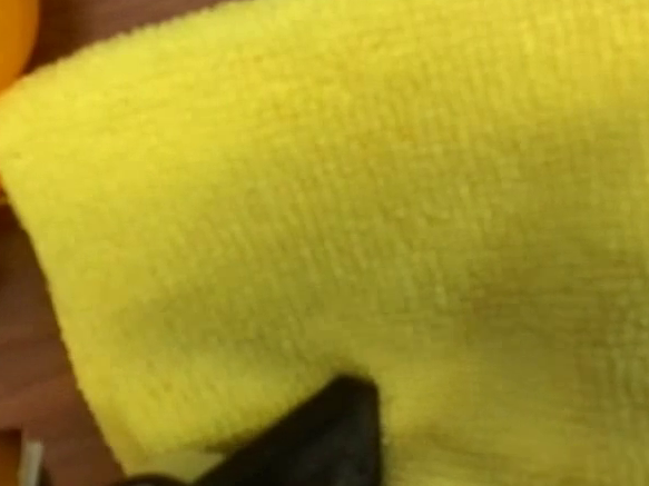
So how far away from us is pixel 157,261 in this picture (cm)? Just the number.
14.0
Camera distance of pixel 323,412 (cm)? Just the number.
13.8
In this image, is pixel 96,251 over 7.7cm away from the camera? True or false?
true
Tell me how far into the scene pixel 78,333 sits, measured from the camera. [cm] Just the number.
14.8
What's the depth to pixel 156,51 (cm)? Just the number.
12.9
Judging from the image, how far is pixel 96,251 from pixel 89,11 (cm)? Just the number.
4.8
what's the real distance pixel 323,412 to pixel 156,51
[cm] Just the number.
6.4
